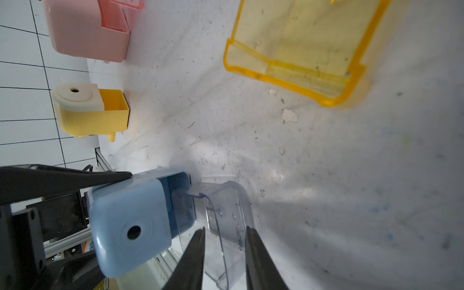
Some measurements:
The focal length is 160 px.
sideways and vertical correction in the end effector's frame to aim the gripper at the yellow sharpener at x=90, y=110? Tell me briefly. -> Go 7.3 inches to the left and 1.1 inches up.
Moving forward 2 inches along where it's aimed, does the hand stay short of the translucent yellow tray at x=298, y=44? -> No
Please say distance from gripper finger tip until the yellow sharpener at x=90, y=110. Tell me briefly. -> Close to 9.6 inches.
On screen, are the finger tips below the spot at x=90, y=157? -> Yes.
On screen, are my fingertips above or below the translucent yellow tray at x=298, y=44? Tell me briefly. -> The fingertips appear below the translucent yellow tray at x=298, y=44 in the frame.
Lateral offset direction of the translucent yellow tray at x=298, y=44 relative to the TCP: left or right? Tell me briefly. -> Pretty sure it's right.
